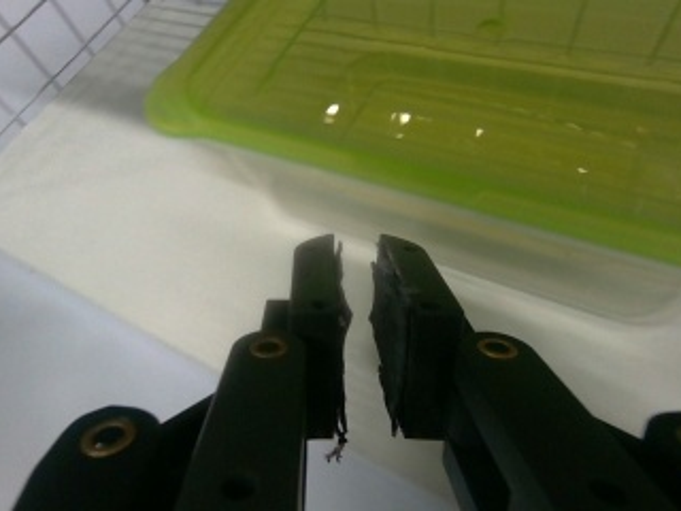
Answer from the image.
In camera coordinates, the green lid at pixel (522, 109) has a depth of 16.9 cm.
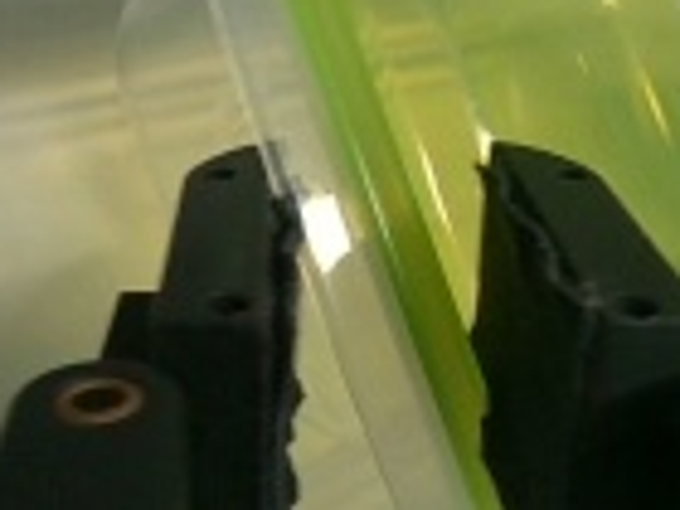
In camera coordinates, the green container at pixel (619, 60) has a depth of 17.6 cm.
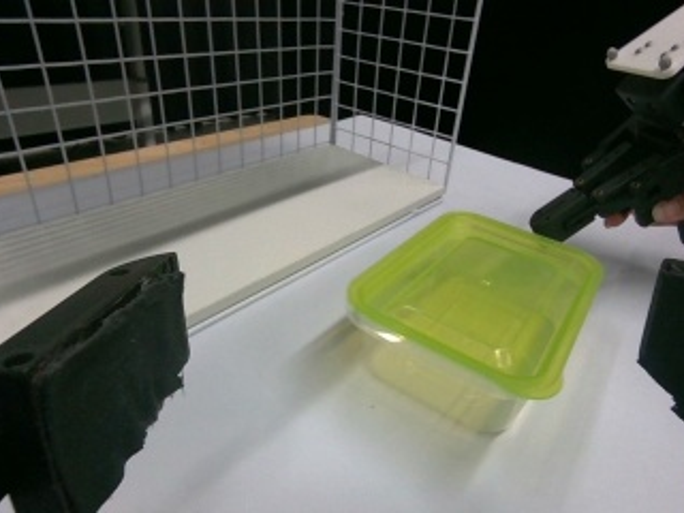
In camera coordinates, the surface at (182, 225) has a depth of 35.7 cm.
